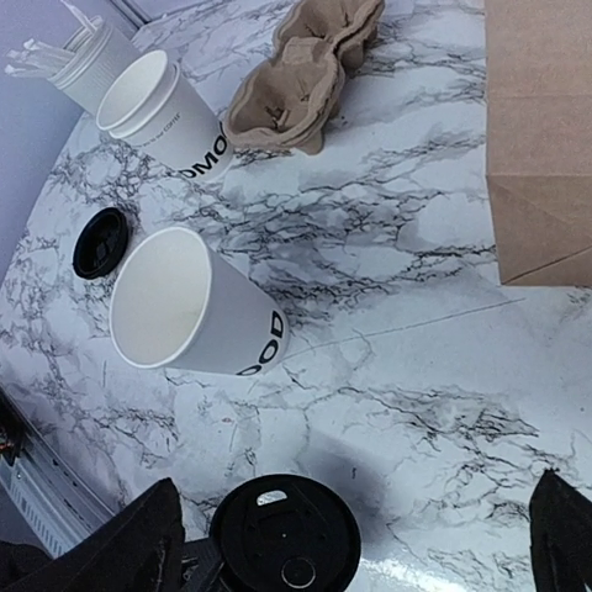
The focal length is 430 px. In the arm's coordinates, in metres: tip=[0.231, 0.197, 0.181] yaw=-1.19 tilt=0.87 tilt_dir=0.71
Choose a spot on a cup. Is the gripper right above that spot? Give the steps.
Cup: at (185, 311)
Where the gripper would land: (456, 466)
Gap right in the image ≈ -0.179 m
Gap up in the image ≈ 0.109 m
Image right, in the arm's axes = (cos(yaw), sin(yaw)) = (cos(-1.19), sin(-1.19)) = (0.372, -0.928)
Image up, in the arm's axes = (-sin(yaw), cos(yaw)) = (0.928, 0.372)
Move = gap right * image right + gap up * image up = -0.179 * (0.372, -0.928) + 0.109 * (0.928, 0.372) = (0.035, 0.207) m
Goal = tip + move = (0.231, 0.197) + (0.035, 0.207) = (0.266, 0.404) m
Distance to move = sqrt(0.035^2 + 0.207^2) = 0.210 m
Lined up (within 0.02 m)? 0.210 >= 0.02, so no
